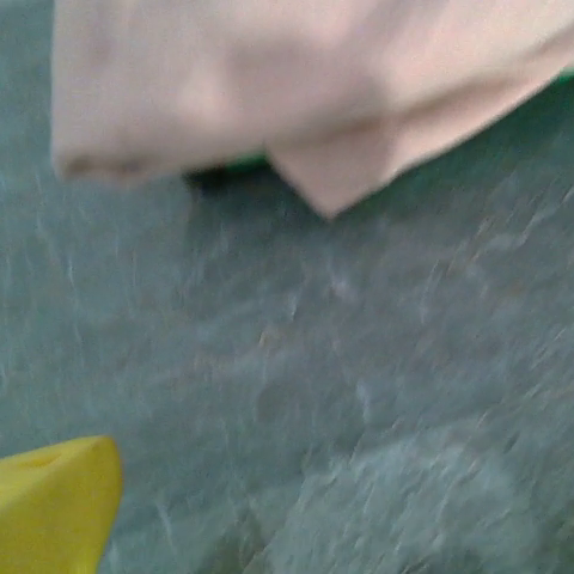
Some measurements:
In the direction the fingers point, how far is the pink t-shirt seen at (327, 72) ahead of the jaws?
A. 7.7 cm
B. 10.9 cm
A
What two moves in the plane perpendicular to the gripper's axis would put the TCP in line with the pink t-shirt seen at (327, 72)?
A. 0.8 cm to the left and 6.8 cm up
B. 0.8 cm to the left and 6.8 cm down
A
